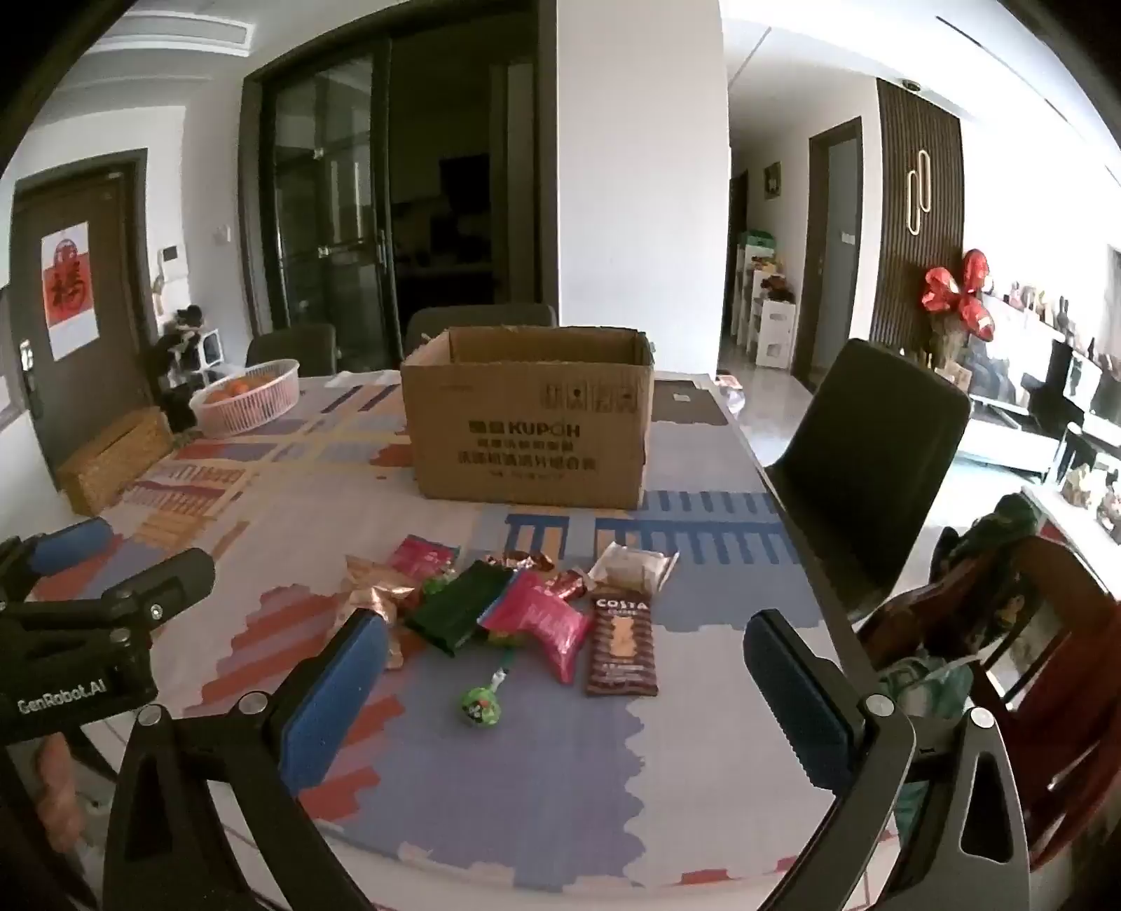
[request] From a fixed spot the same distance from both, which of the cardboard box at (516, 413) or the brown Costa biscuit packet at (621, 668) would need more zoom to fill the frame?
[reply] the brown Costa biscuit packet
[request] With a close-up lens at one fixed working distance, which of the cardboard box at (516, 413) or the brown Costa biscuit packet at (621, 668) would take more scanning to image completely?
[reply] the cardboard box
